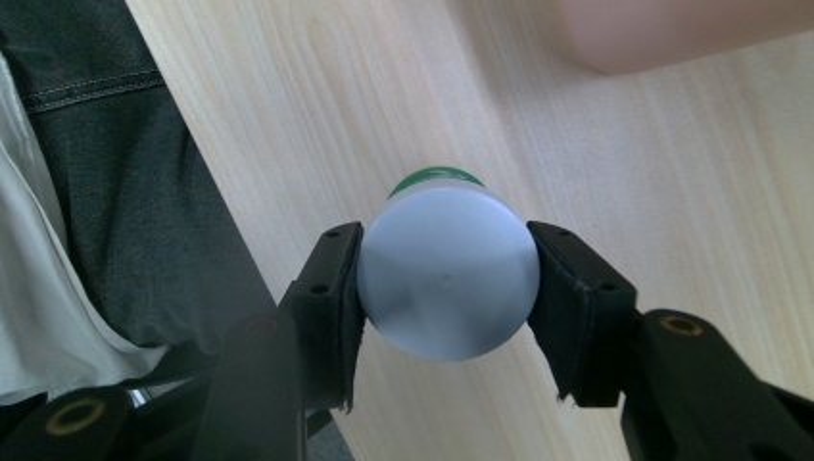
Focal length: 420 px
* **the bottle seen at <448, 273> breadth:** 1.5 in
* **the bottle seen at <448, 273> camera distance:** 3.4 in
